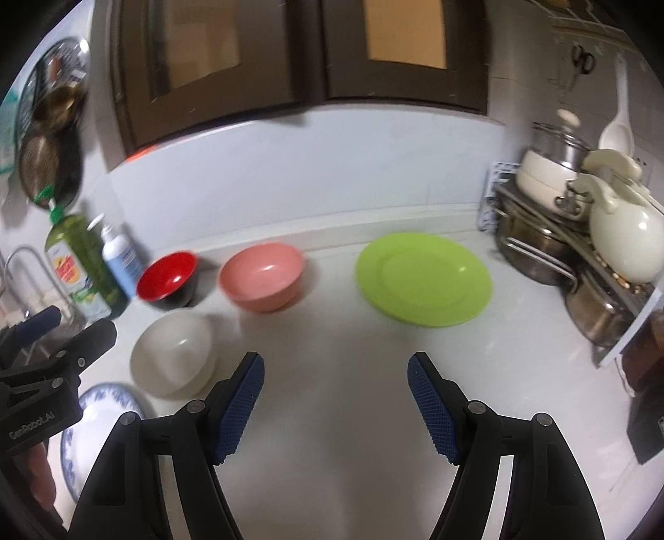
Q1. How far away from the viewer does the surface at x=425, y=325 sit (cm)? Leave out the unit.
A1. 32.4

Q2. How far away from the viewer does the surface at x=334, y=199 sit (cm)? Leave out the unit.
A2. 42.4

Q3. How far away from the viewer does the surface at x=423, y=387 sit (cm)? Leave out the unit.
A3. 9.0

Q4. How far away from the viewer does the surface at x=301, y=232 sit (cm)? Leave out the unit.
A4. 43.8

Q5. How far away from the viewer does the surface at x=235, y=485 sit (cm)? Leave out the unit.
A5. 18.3

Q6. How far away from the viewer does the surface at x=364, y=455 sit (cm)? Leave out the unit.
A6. 20.8

